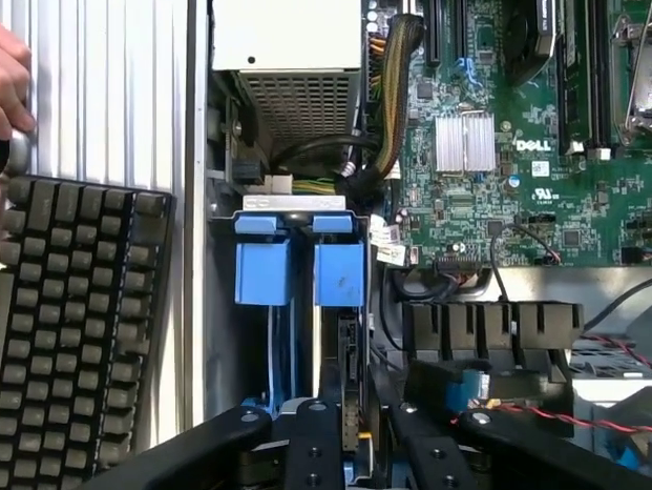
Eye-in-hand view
From the lens, the perforated power supply at (298, 99) is about 7.9 inches away.
Measured in 3D, the distance from the black keyboard at (74, 329) to the green circuit board at (513, 149) is 14.1 inches.
Measured from the camera, the black keyboard at (74, 329) is 11.9 inches away.
From the look of it, the green circuit board at (513, 149) is 12.5 inches from the camera.
Measured point to point, the spot at pixel (135, 439) and the perforated power supply at (298, 99) are 11.1 inches apart.
The picture puts the spot at pixel (153, 124) at a depth of 13.7 inches.
